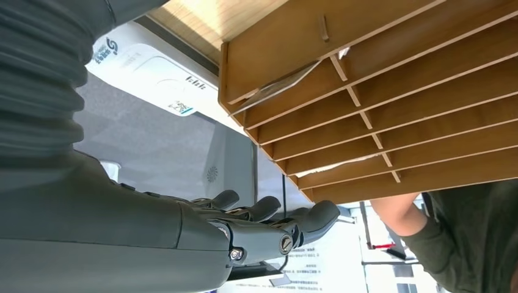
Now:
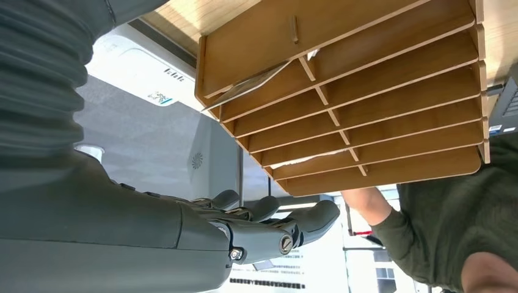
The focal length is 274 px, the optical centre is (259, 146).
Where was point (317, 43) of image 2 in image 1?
[350, 40]
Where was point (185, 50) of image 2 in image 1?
[206, 57]
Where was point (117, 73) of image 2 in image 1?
[139, 83]
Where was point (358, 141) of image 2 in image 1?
[392, 144]
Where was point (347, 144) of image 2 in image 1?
[380, 149]
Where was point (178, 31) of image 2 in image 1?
[200, 38]
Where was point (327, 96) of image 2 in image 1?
[359, 97]
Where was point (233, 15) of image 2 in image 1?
[256, 19]
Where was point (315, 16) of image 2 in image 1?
[347, 12]
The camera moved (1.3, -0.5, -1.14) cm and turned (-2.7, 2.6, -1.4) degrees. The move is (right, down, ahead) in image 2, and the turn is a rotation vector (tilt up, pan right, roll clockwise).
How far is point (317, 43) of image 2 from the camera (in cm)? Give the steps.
Same point in image 1: (350, 40)
Lens distortion: small
Without the rotation = (350, 40) rotated by (2.7, -2.6, 1.4) degrees = (341, 29)
Parallax in x = 341 − 317 = 24 px
Pixels from centre = 341 − 259 = 82 px
Depth = (focal length × move right − pixels from centre × move ahead) ÷ parallax = (274 × 1.3 − 82 × (-1.14)) ÷ 24 = (356.2 − (-93.48)) ÷ 24 = 449.68 ÷ 24 = 18.7 cm
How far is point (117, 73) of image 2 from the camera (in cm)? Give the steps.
Same point in image 1: (139, 83)
Lens distortion: small
Without the rotation = (139, 83) rotated by (2.7, -2.6, 1.4) degrees = (124, 65)
Parallax in y = 65 − 73 = -8 px, too small to triangulate
Depth ≈ 27.5 cm
